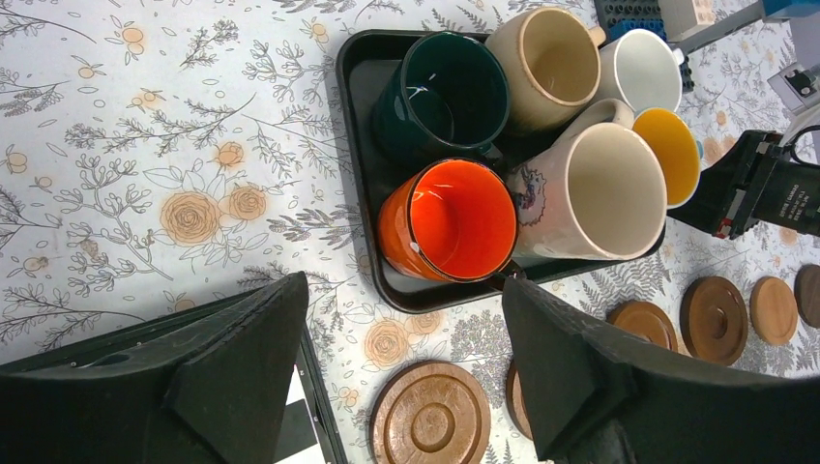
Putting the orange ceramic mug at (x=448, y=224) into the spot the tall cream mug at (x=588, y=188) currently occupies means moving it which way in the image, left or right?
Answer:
Right.
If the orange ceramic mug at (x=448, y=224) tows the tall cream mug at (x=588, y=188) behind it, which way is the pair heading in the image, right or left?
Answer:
Left.
